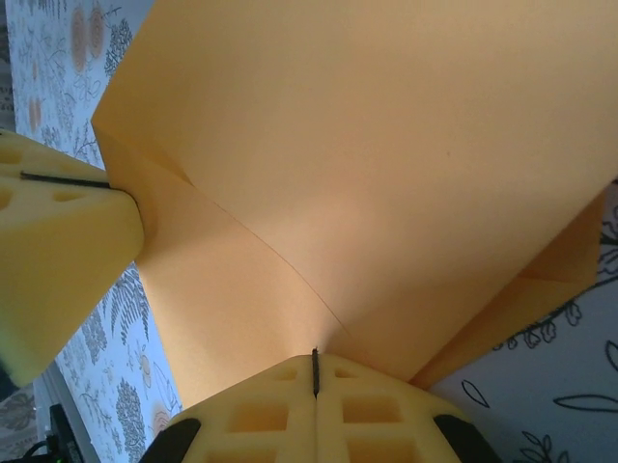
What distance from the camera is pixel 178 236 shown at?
0.328 feet

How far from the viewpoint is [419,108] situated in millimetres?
68

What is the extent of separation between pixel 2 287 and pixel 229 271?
52mm

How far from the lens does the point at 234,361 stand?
0.112 m

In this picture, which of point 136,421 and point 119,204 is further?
point 136,421

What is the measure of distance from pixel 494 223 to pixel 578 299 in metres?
0.016

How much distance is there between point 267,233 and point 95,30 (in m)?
0.201

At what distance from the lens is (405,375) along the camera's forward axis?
0.078m

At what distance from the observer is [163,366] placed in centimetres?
18.2

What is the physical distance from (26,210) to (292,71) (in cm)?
6.0

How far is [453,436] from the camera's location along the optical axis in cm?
5.7

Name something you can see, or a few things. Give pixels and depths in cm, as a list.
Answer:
- sheet (386, 174): 7.4 cm

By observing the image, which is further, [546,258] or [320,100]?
[320,100]

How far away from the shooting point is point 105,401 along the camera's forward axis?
0.276 metres

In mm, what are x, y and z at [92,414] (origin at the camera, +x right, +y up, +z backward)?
(-185, -155, -315)

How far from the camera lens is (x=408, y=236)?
0.072 m

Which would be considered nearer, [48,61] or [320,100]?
[320,100]

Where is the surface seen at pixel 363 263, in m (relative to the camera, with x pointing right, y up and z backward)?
(0.011, -0.007, -0.080)
